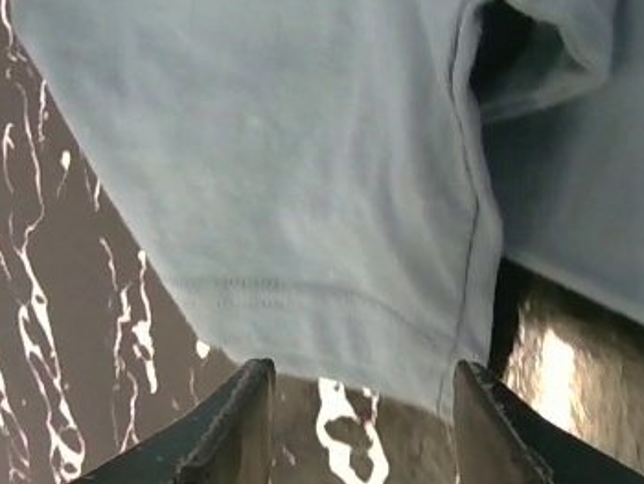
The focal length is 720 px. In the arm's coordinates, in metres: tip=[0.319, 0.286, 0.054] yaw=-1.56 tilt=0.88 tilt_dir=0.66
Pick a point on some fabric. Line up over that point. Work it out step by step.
Fabric: at (249, 10)
Where the gripper would land: (453, 337)
Error right in the image ≈ -0.065 m
Error up in the image ≈ 0.084 m
Image right, in the arm's axes = (cos(yaw), sin(yaw)) = (cos(-1.56), sin(-1.56)) = (0.011, -1.000)
Image up, in the arm's axes = (-sin(yaw), cos(yaw)) = (1.000, 0.011)
Move = error right * image right + error up * image up = -0.065 * (0.011, -1.000) + 0.084 * (1.000, 0.011) = (0.083, 0.066) m
Target = tip + move = (0.319, 0.286) + (0.083, 0.066) = (0.402, 0.352) m
Length of the move = sqrt(0.083^2 + 0.066^2) = 0.106 m
Lined up before the move (within 0.02 m)? 0.106 >= 0.02, so no
